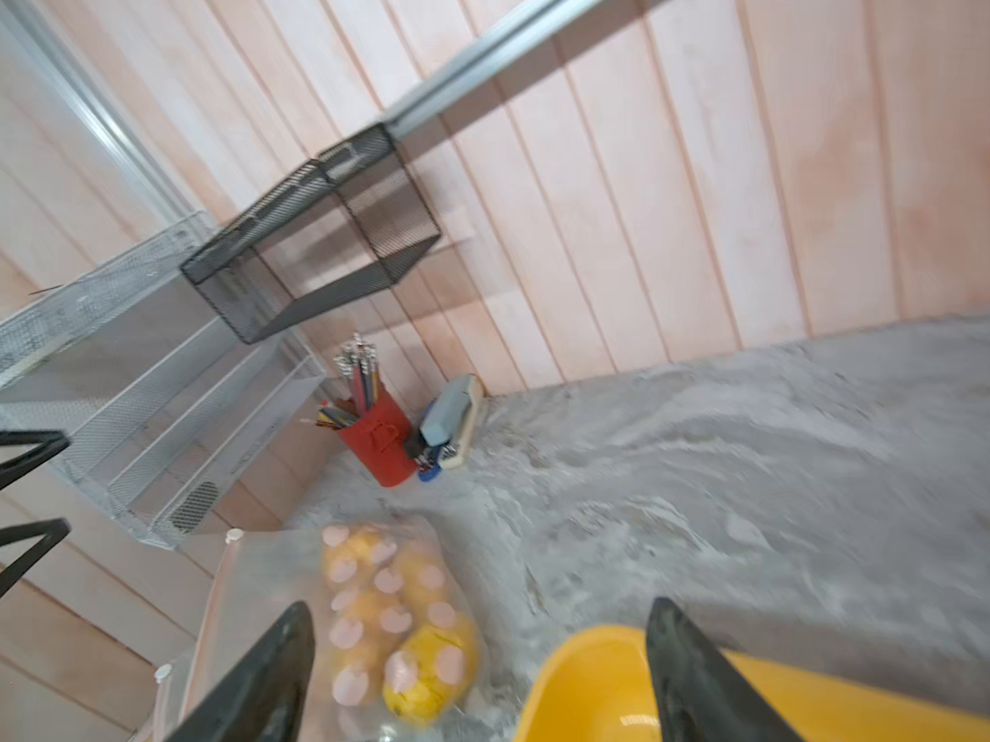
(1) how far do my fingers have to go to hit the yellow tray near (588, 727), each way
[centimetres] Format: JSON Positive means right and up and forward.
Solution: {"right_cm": 6.8, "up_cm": -24.2, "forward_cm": 10.6}
